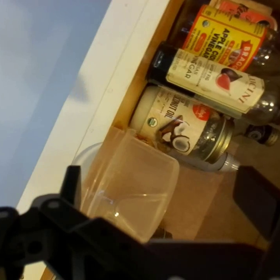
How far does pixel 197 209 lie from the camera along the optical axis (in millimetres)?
529

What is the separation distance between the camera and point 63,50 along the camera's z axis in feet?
1.84

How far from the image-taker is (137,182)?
26.3 cm

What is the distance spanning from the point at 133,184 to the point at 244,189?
0.12 m

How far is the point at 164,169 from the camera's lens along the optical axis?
0.887 feet

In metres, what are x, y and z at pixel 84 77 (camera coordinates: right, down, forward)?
(-0.052, -0.058, 0.261)

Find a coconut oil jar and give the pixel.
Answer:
(181,120)

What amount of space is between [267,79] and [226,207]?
23.1 cm

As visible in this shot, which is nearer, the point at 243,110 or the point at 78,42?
the point at 243,110

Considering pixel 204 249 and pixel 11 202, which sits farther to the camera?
pixel 11 202

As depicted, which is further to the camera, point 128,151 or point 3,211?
point 128,151

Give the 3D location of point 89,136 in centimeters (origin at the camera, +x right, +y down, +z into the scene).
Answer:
(-4.7, -0.3, 26.0)

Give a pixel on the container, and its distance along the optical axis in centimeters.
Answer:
(137, 187), 26.2 centimeters

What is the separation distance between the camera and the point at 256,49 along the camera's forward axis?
15.33 inches

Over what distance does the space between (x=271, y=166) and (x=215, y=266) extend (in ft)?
1.59

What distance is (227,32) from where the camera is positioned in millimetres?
388

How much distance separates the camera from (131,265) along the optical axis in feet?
0.25

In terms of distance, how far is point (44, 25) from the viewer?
1.842 feet

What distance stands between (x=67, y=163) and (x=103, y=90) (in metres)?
0.07
